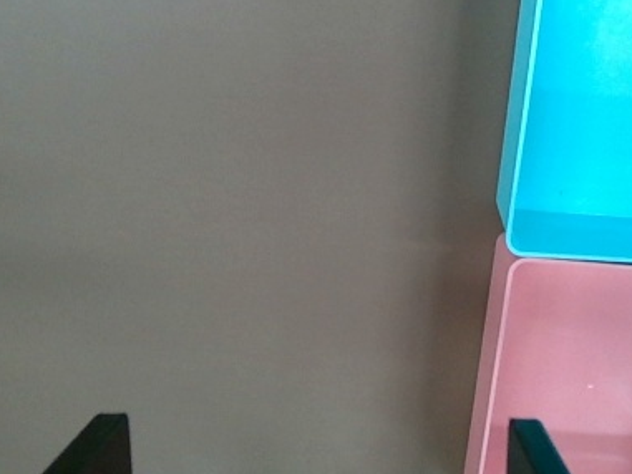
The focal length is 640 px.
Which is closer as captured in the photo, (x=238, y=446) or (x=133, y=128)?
(x=133, y=128)

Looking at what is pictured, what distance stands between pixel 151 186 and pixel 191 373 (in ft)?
0.642

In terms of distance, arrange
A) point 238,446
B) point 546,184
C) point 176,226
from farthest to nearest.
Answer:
point 238,446
point 176,226
point 546,184

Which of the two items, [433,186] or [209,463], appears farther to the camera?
[209,463]

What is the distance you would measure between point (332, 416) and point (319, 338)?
89 mm

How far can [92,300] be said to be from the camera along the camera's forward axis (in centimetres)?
65.1

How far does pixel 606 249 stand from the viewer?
50.6 centimetres

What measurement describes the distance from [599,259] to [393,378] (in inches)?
9.75

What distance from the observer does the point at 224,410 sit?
0.677m

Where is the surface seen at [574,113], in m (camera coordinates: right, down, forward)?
(0.232, -0.111, 0.552)

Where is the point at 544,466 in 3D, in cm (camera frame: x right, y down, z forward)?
(4.4, 4.4, 12.4)

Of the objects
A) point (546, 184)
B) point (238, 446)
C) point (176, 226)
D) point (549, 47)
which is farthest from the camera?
point (238, 446)

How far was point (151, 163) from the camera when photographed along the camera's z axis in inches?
23.65

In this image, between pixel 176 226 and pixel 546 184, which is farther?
pixel 176 226

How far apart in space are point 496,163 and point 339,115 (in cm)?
14.9

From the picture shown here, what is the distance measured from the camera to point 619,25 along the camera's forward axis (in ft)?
1.722

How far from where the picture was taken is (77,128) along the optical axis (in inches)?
23.51

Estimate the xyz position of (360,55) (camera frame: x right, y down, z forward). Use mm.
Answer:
(39, -159, 552)

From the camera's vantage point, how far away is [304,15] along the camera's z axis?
0.546 m

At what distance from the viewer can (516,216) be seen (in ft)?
1.861

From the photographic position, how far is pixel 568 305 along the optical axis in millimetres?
607

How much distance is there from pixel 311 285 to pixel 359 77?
0.668 feet

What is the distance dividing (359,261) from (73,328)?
293 mm
